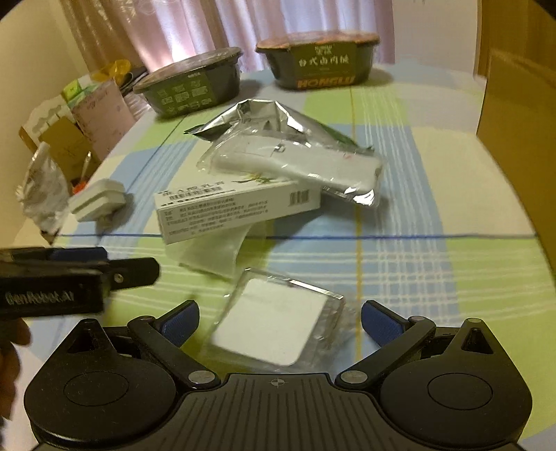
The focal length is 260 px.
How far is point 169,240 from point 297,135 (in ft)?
0.44

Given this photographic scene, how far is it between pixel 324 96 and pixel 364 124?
106 millimetres

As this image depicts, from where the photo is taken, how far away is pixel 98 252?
18.4cm

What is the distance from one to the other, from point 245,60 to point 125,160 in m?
1.13

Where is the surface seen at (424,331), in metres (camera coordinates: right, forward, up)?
(0.052, 0.077, -0.032)

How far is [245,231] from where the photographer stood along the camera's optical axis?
0.613 feet

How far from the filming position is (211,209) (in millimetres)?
166

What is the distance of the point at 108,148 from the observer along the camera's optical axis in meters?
0.91

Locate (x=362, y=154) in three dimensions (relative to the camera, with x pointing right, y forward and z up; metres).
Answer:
(0.065, 0.183, 0.065)

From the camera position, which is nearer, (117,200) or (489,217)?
(489,217)

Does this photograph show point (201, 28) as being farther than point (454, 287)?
Yes

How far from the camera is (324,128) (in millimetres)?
225

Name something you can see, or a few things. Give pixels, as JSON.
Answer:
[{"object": "clear bag", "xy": [275, 323]}]

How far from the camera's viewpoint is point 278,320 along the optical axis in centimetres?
13.6

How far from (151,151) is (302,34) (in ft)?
1.07

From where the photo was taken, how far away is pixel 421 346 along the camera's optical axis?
0.232 ft

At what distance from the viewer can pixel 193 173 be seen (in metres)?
0.29

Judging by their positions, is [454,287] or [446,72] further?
[446,72]
